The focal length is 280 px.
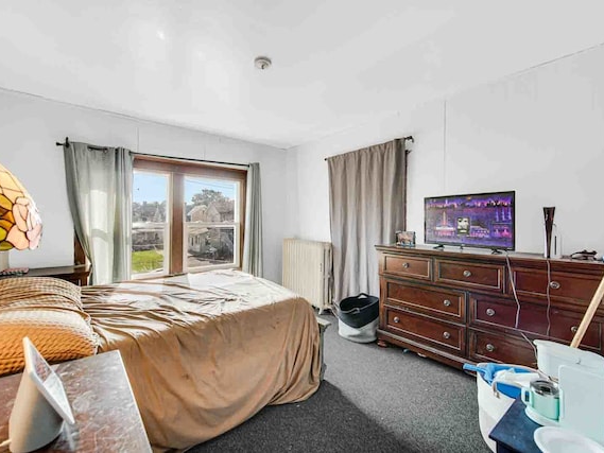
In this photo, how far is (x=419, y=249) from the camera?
2515 millimetres

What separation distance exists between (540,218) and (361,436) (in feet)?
6.83

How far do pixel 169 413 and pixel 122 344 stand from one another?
46cm

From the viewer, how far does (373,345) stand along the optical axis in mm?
2910

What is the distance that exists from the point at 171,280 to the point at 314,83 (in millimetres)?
2195

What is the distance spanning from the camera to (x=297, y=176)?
15.0 ft

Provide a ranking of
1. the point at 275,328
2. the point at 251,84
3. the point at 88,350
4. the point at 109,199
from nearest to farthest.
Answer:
1. the point at 88,350
2. the point at 275,328
3. the point at 251,84
4. the point at 109,199

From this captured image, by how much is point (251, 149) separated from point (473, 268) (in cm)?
329

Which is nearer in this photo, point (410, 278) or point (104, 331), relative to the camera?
point (104, 331)

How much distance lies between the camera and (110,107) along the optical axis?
117 inches

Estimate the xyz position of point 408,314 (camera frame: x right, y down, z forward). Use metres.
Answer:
(0.99, 0.82, 2.63)

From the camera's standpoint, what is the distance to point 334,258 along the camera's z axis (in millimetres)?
3780

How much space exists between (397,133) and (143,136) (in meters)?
2.96

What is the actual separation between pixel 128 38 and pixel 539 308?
10.6 ft

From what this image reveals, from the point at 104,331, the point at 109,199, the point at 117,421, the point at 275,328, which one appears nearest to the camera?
the point at 117,421

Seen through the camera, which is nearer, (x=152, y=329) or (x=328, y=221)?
(x=152, y=329)

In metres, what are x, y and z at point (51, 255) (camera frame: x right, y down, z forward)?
(-2.52, 0.29, 2.85)

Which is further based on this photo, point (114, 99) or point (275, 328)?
point (114, 99)

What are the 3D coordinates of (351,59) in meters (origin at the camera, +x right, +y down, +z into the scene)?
(0.37, -1.23, 2.09)

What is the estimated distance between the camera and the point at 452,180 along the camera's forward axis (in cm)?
275

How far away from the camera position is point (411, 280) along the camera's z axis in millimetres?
2597

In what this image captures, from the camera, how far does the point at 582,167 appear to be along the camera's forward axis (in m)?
2.05

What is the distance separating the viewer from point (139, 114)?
315 centimetres
